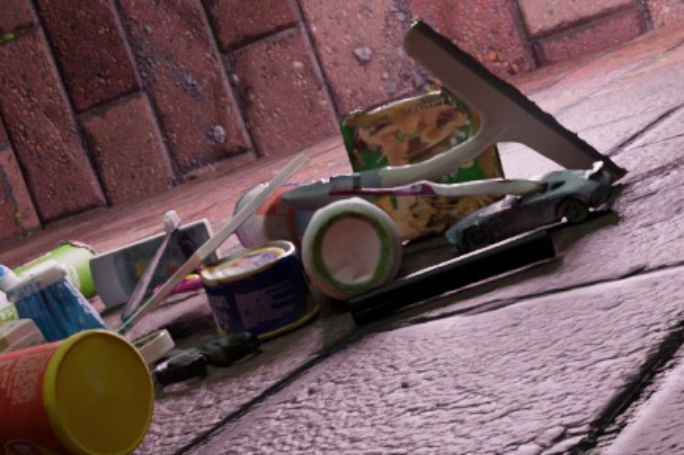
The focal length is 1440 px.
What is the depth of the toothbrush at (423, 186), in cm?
103.0
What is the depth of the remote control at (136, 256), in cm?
147.4
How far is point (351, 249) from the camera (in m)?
1.02
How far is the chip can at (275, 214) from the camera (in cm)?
129.4
